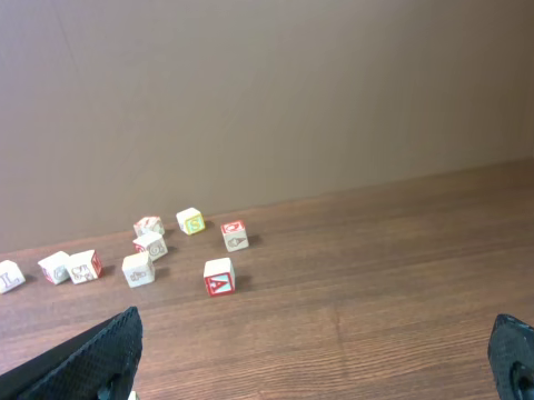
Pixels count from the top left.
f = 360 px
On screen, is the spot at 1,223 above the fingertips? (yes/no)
yes

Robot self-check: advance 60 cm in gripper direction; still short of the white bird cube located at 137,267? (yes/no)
no

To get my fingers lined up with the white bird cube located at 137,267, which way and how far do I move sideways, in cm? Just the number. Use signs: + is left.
22.5

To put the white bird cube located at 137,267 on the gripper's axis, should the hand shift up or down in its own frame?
down

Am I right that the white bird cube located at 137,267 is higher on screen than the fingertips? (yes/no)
yes

